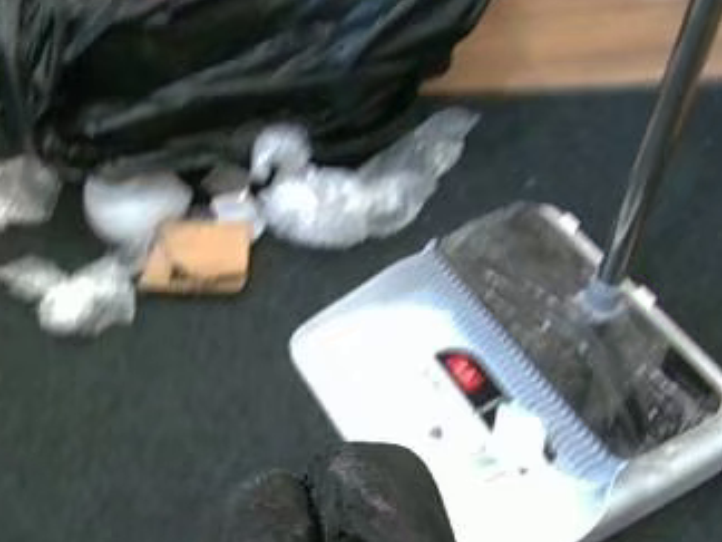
Depth of the surface at (326,119) from the viewer? Answer: The camera is 79.9 cm from the surface at (326,119).
Depth of the surface at (718,362) from the viewer? Answer: The camera is 72.3 cm from the surface at (718,362).
Depth of the surface at (172,228) from the viewer? Answer: The camera is 80.0 cm from the surface at (172,228).
Depth of the surface at (609,157) from the viewer? Answer: The camera is 86.3 cm from the surface at (609,157).
Depth of the surface at (515,250) from the viewer? Answer: The camera is 69.2 cm from the surface at (515,250).
Depth of the surface at (553,39) from the viewer? Answer: The camera is 98.3 cm from the surface at (553,39).
Estimate depth: the surface at (145,453). Answer: Somewhere near 67.5 cm.
